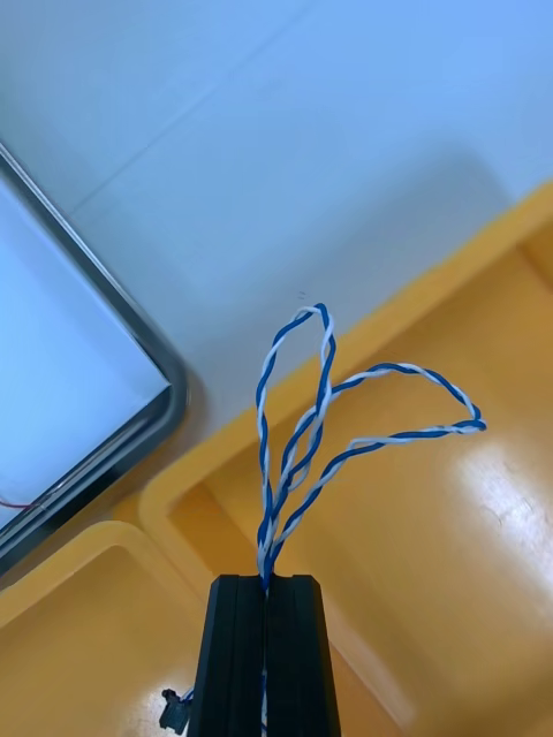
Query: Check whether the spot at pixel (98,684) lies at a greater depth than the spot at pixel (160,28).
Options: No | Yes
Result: Yes
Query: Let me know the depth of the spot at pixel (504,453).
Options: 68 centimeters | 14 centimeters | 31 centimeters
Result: 31 centimeters
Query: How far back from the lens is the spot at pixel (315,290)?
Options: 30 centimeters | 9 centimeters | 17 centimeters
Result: 30 centimeters
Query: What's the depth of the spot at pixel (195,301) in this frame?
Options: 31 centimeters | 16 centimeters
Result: 31 centimeters
